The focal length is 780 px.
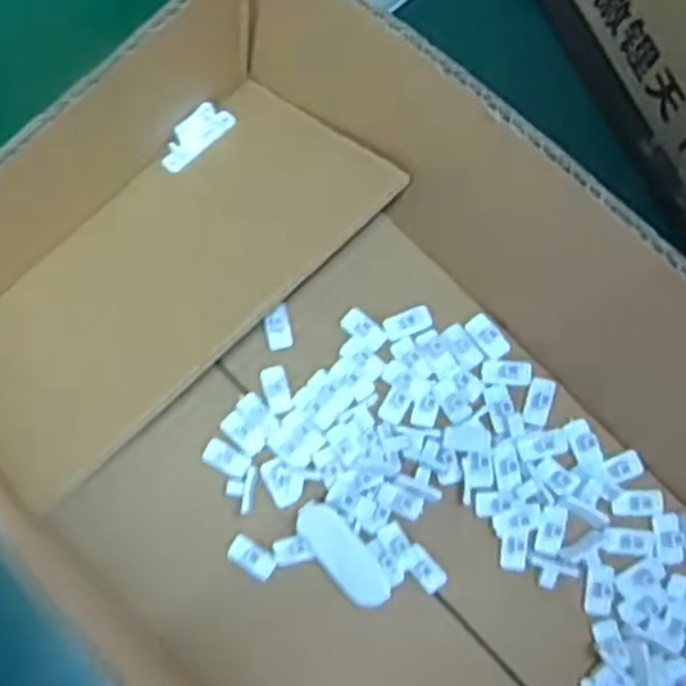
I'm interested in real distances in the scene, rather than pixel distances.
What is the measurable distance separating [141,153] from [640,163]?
21.4 centimetres

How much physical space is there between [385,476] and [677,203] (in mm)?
168

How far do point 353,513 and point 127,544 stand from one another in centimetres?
9.5

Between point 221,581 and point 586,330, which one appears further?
point 586,330

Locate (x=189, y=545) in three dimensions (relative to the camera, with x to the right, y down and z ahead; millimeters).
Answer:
(-68, 88, 321)

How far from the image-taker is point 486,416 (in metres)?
0.35

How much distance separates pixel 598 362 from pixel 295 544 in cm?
17.1

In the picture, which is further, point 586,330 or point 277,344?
point 586,330

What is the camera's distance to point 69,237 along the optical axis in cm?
33.3

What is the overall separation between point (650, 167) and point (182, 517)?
248 mm

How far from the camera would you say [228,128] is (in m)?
0.35

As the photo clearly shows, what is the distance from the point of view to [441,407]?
0.34 metres

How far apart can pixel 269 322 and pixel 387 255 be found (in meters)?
0.06

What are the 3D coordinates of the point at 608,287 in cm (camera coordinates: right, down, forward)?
(11.4, -2.1, 39.4)

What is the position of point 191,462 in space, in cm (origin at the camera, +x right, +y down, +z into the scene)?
(-6.7, 5.3, 32.6)

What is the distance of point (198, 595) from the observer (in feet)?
1.04

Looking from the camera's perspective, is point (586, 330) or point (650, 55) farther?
point (586, 330)

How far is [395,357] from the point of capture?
0.35m

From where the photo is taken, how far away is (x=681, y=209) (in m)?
0.37

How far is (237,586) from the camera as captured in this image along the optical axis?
1.064 feet

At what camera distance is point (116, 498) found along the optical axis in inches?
12.23
